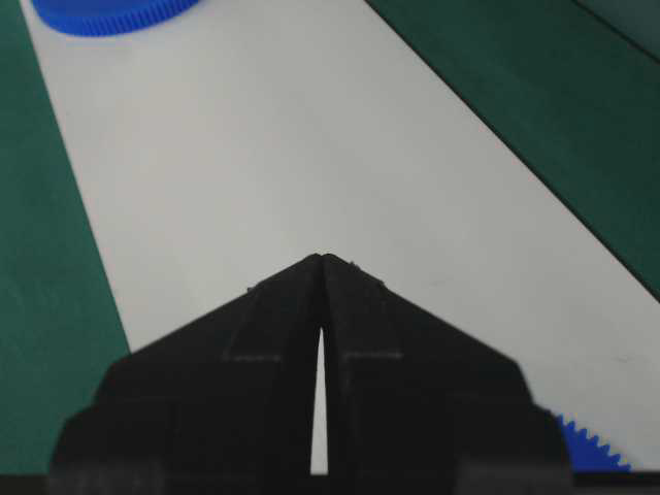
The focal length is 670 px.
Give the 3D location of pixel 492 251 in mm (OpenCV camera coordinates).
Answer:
(80, -3, 320)

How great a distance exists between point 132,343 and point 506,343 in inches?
7.20

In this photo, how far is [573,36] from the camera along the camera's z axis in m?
0.396

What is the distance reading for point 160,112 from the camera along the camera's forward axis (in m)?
0.436

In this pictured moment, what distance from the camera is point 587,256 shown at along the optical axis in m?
0.308

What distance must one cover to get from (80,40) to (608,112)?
0.379 m

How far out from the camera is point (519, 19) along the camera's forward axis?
41.4 cm

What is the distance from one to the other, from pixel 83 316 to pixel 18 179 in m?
0.132

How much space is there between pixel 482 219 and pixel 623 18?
164 mm

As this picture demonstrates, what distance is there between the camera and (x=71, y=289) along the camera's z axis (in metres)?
0.370

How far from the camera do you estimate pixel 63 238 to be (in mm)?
393

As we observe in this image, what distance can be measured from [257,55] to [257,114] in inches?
2.27

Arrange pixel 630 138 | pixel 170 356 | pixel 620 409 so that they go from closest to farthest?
1. pixel 170 356
2. pixel 620 409
3. pixel 630 138

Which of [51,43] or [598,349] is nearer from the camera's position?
[598,349]

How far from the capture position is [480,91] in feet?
1.273

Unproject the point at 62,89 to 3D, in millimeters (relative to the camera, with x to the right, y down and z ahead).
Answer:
(-187, -120, 477)

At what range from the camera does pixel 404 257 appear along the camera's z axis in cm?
32.9

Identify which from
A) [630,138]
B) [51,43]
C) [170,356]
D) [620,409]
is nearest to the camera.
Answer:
[170,356]

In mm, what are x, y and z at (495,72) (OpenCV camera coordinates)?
(100, -108, 393)

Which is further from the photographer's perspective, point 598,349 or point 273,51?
point 273,51

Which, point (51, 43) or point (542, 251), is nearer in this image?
point (542, 251)

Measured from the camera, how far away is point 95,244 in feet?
1.260

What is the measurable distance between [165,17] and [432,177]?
26.3 cm
